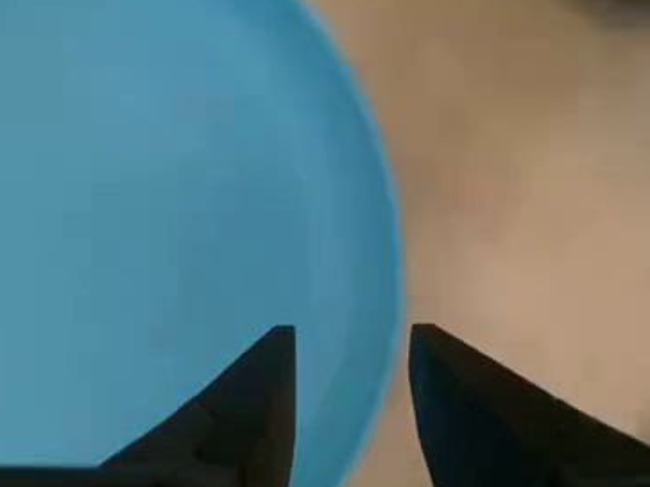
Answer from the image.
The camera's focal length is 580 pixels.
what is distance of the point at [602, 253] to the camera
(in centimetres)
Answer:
20.6 centimeters
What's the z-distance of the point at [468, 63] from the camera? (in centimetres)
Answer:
19.3 centimeters
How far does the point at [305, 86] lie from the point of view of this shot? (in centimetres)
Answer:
18.9 centimeters
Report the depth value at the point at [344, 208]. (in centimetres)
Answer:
19.6 centimeters
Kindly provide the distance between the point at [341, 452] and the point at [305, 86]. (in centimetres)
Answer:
12.6 centimeters
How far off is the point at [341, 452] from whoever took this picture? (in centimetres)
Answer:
20.3 centimeters
